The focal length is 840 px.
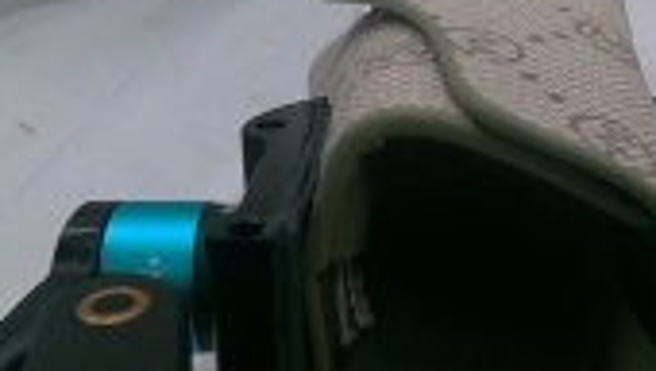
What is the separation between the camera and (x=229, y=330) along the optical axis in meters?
0.08

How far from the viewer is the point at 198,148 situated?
18.2 centimetres

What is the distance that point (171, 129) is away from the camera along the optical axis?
187 mm

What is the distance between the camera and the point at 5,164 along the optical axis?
0.19 m

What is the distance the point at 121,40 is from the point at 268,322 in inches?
5.50

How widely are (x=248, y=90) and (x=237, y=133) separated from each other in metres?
0.01

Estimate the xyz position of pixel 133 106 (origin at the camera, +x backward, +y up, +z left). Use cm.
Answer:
(-19.2, 1.8, 4.3)

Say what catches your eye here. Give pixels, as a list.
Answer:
- patterned pouch (495, 179)

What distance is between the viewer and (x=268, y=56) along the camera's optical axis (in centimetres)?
19.4

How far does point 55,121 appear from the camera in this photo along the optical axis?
0.19 meters

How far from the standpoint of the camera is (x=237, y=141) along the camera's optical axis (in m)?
0.18

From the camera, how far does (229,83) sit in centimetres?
19.1

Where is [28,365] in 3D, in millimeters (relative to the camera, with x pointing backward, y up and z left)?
(-67, -14, 23)

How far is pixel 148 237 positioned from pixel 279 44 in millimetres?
114

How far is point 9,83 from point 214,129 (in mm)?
54
